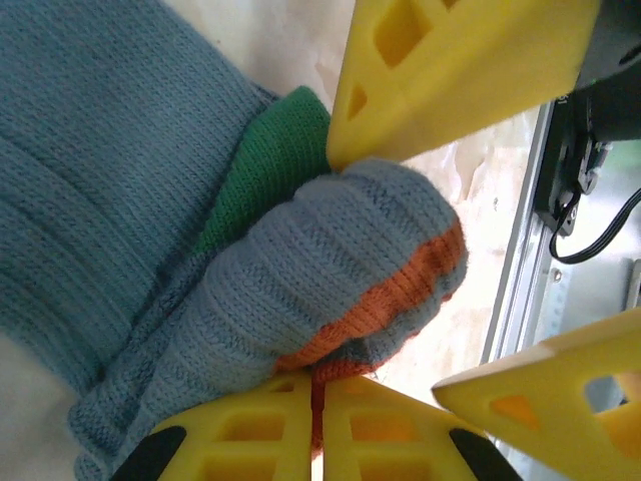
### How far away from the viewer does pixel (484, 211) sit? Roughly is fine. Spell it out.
two hundred seventeen millimetres

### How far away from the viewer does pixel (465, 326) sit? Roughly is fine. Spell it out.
two hundred sixteen millimetres

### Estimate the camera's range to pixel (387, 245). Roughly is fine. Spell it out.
sixty-five millimetres

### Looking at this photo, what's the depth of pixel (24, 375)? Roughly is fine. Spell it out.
seventy-nine millimetres

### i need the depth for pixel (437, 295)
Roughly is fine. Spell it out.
seventy-six millimetres

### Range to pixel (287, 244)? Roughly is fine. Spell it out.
sixty-six millimetres

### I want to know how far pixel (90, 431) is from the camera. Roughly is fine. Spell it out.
seventy-seven millimetres

